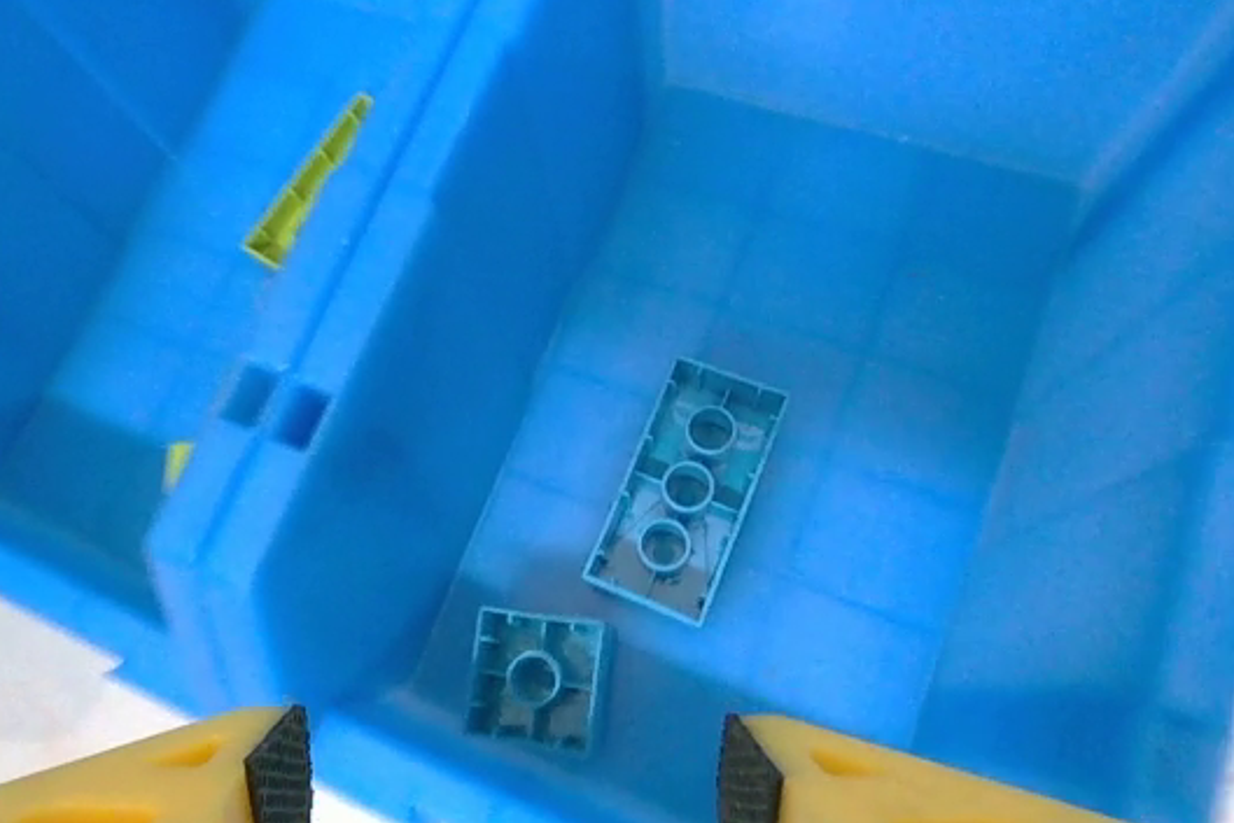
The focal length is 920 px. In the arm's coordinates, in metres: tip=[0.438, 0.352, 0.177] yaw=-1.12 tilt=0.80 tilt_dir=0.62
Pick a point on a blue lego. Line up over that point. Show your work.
Blue lego: at (540, 665)
Going straight down, the gripper lands at: (605, 738)
Offset right in the picture ≈ -0.016 m
Offset up in the picture ≈ 0.018 m
Picture right, in the arm's axes = (cos(yaw), sin(yaw)) = (cos(-1.12), sin(-1.12)) = (0.436, -0.900)
Picture up, in the arm's axes = (-sin(yaw), cos(yaw)) = (0.900, 0.436)
Move = offset right × picture right + offset up × picture up = -0.016 × (0.436, -0.900) + 0.018 × (0.900, 0.436) = (0.009, 0.022) m
New position = tip + move = (0.438, 0.352) + (0.009, 0.022) = (0.447, 0.374) m
Distance to move = √(0.009² + 0.022²) = 0.024 m
Lined up before moving (within 0.02 m)? 0.024 ≥ 0.02, so no
